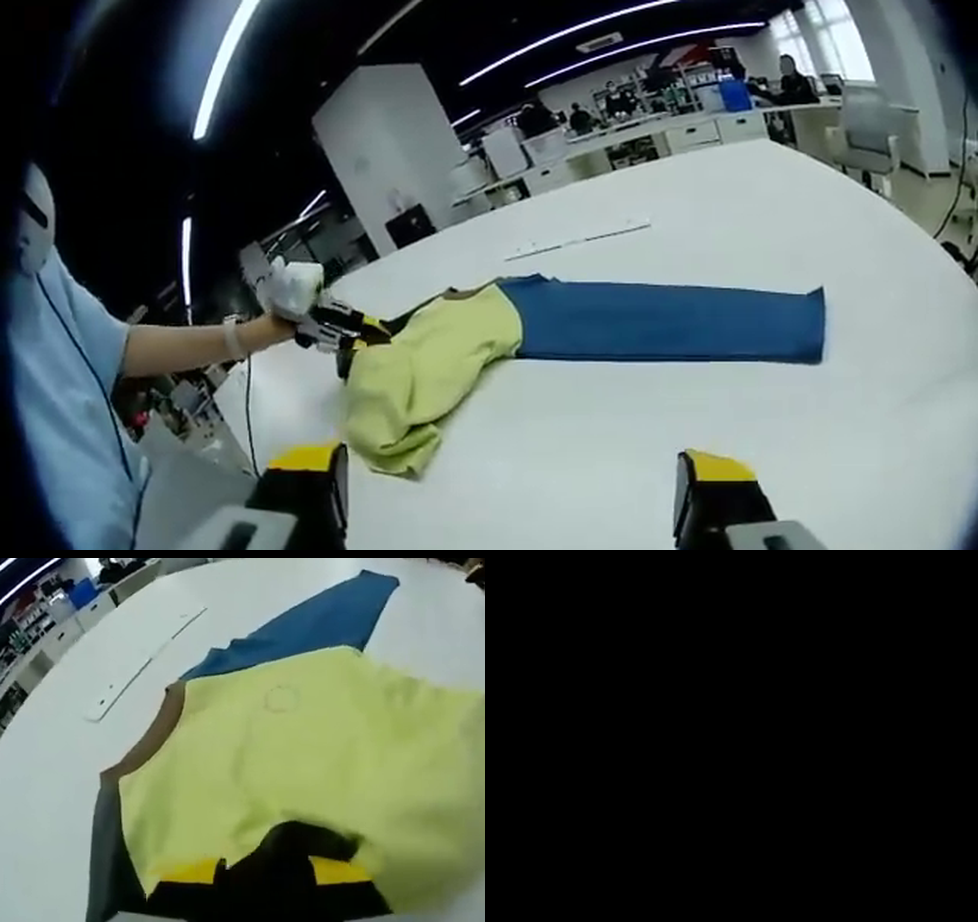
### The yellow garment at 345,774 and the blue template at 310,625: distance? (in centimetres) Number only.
21.8

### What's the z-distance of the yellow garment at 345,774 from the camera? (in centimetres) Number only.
15.0

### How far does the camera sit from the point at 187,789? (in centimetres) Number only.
18.2

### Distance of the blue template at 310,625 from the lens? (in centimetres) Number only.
28.8

